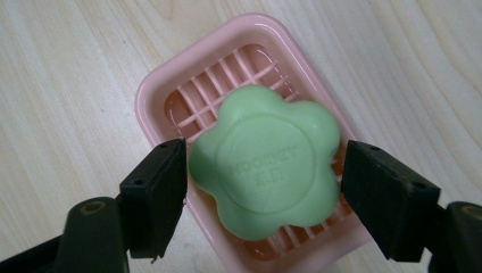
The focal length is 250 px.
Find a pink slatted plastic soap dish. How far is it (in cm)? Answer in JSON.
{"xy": [165, 96], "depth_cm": 12.6}
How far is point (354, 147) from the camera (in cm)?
8.8
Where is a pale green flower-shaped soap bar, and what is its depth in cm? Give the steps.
Location: (267, 159)
Edges: (262, 239), (265, 87)
Apparent span = √((265 − 262)² + (239 − 87)²) = 152 px
True span ≈ 6.2 cm
Distance = focal length × true span ÷ apparent span = 250 × 6.2 ÷ 152 = 10.2 cm
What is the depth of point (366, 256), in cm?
14.3
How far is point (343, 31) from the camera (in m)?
0.145
